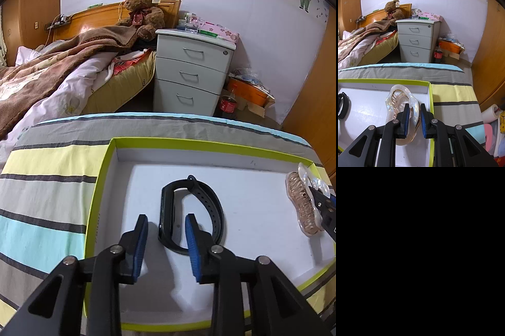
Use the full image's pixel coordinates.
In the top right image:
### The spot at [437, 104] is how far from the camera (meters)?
It's roughly 0.149 meters from the lens.

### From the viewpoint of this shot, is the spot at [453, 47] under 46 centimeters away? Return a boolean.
false

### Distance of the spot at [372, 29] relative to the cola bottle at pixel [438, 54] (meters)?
Close to 0.834 meters.

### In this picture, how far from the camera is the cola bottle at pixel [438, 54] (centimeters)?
Looks like 87.8 centimeters.

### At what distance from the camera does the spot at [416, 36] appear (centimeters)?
Looks like 70.9 centimeters.

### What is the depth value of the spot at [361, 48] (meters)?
Close to 0.460 meters.

